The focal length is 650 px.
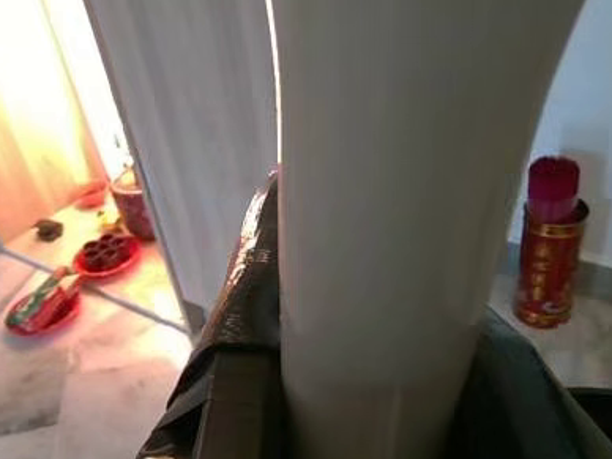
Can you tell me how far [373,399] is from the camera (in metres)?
0.065

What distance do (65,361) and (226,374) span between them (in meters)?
1.250

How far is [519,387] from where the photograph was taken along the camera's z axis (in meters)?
0.064

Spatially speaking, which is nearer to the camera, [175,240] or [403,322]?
[403,322]

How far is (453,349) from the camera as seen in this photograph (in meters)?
0.064

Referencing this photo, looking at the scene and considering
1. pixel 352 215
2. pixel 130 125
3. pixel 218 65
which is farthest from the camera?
pixel 130 125

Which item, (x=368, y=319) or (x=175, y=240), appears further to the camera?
(x=175, y=240)

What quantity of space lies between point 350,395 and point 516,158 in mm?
28

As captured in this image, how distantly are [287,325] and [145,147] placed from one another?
38.22 inches

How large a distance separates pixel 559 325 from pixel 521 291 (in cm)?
9.4

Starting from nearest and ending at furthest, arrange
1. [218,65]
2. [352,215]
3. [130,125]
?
[352,215] < [218,65] < [130,125]

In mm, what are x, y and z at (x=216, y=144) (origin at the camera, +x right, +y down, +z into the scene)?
(-122, -117, 900)

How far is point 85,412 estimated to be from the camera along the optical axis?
3.604 ft

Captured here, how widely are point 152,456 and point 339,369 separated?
20 millimetres

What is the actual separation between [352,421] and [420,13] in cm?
4.1

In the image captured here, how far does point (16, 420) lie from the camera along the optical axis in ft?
3.626

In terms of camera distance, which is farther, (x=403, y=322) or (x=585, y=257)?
(x=585, y=257)

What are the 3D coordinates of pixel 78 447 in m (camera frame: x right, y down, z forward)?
(-0.376, 0.361, 1.039)

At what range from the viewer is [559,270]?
1055 millimetres

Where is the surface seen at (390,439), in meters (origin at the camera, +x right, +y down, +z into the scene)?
(0.009, 0.023, 0.068)

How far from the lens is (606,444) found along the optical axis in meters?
0.059

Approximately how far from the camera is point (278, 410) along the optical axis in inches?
2.68

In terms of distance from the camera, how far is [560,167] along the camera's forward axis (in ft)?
3.238
